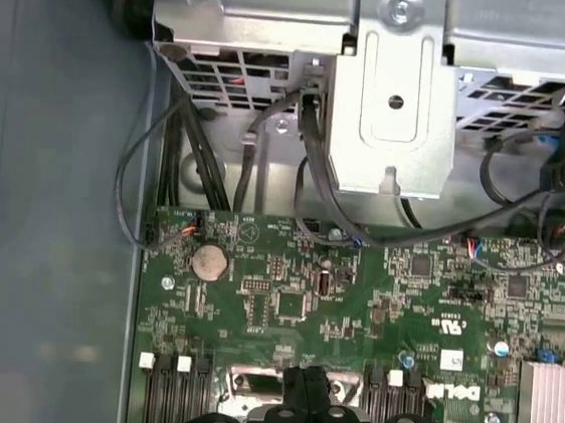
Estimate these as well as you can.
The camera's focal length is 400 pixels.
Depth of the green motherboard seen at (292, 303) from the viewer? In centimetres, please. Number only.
23.1
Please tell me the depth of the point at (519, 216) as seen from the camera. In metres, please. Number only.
0.247
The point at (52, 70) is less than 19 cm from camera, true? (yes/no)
yes
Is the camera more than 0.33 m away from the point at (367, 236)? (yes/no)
no
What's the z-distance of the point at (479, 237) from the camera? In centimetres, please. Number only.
23.6
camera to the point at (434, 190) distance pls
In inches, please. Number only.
6.0
